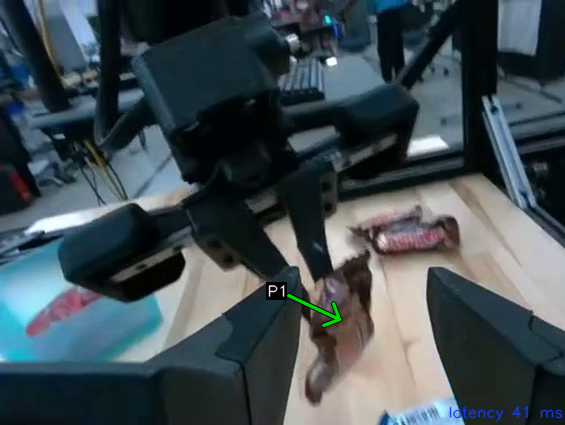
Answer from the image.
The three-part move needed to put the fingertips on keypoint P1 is 0.3 inches to the left, 1.4 inches down and 1.3 inches forward.
